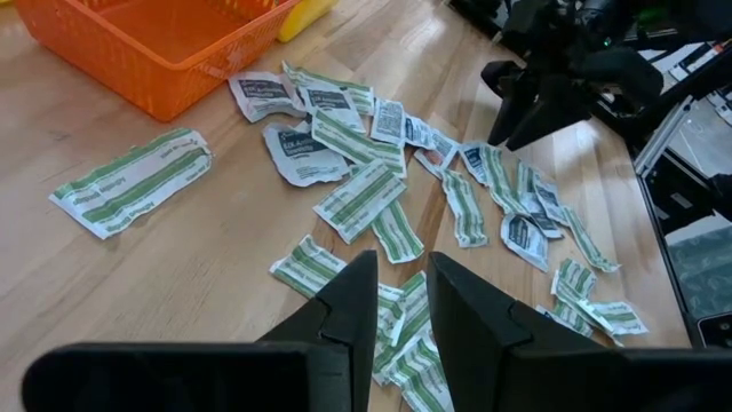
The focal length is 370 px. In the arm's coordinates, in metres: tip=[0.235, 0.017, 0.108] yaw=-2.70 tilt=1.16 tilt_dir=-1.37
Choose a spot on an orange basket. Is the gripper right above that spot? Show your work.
Orange basket: pixel (103, 38)
Spot straight below the gripper: (282, 380)
Error right in the image: about -0.134 m
Error up in the image: about 0.126 m
Image right, in the arm's axes = (cos(yaw), sin(yaw)) = (cos(-2.70), sin(-2.70)) = (-0.904, -0.427)
Image up, in the arm's axes = (-sin(yaw), cos(yaw)) = (0.427, -0.904)
Move = error right * image right + error up * image up = -0.134 * (-0.904, -0.427) + 0.126 * (0.427, -0.904) = (0.175, -0.057) m
Goal = tip + move = (0.235, 0.017) + (0.175, -0.057) = (0.410, -0.040) m
Distance to move = sqrt(0.175^2 + (-0.057)^2) = 0.184 m
Lined up (within 0.02 m)? 0.184 >= 0.02, so no
